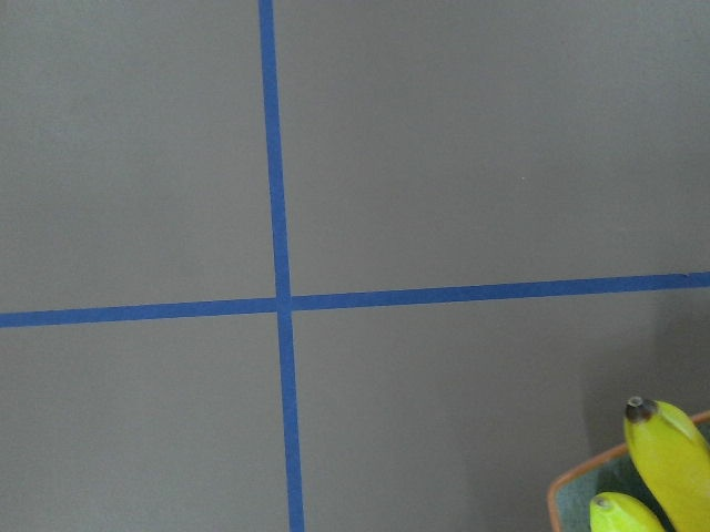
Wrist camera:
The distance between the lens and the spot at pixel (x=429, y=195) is 35.2 centimetres.
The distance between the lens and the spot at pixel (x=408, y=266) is 35.1 centimetres.
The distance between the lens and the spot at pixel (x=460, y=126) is 35.2 centimetres.
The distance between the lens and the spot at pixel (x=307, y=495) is 35.0 centimetres.
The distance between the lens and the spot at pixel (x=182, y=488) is 35.4 centimetres.
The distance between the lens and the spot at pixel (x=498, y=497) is 34.3 centimetres.
